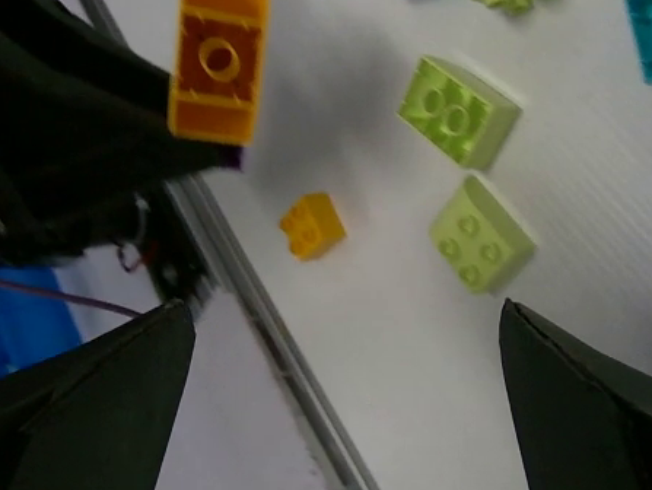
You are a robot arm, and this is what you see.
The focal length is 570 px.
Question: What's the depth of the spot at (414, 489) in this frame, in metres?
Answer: 0.336 metres

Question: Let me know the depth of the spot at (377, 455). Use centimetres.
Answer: 36.0 centimetres

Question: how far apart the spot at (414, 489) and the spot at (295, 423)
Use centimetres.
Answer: 11.1 centimetres

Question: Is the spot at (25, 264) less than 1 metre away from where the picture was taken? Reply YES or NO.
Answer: YES

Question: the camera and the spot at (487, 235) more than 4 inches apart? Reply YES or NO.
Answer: YES

